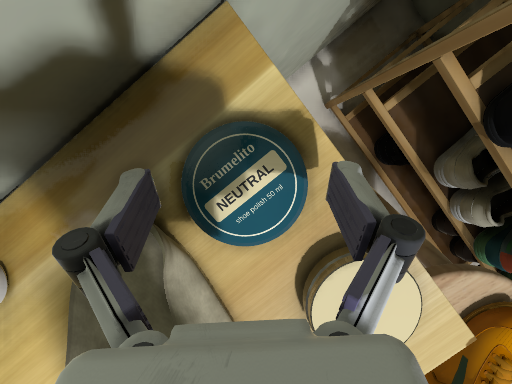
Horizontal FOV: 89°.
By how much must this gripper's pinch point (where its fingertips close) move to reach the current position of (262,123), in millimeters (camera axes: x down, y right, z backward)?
(-40, 11, -26)

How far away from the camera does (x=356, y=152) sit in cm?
76.7

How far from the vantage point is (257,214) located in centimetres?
16.1

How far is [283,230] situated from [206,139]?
7.3cm

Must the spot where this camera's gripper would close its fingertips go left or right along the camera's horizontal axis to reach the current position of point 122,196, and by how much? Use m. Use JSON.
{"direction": "left", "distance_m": 0.050}

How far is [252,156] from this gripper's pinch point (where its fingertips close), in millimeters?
26

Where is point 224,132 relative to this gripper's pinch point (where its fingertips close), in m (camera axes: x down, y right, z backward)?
(-0.032, -0.012, -0.016)

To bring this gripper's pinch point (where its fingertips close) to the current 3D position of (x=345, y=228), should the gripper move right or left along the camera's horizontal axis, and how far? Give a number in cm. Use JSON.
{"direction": "right", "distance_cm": 4.8}

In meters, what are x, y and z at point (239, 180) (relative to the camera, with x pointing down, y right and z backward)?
(-0.007, -0.010, -0.157)

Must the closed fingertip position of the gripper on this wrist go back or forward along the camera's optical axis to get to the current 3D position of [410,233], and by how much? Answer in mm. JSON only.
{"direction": "back", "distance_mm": 46}

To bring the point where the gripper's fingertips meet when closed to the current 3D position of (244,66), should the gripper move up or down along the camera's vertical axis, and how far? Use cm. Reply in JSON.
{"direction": "up", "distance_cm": 7.2}

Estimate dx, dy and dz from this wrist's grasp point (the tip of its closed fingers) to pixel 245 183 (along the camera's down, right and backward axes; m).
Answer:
(-0.002, 0.000, -0.021)

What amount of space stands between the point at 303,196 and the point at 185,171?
0.240 feet

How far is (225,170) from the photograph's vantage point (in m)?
0.16

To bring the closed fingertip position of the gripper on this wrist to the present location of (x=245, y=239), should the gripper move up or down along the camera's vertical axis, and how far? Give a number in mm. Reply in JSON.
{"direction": "down", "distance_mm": 33}

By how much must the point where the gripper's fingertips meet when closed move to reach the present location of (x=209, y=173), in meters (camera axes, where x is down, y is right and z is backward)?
(-0.008, -0.021, -0.020)

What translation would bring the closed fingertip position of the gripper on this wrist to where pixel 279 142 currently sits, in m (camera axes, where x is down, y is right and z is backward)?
(-0.026, 0.021, -0.018)

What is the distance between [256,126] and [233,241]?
0.236 feet

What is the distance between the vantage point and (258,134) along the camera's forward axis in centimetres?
15.3

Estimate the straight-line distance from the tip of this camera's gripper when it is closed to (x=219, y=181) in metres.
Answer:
0.03
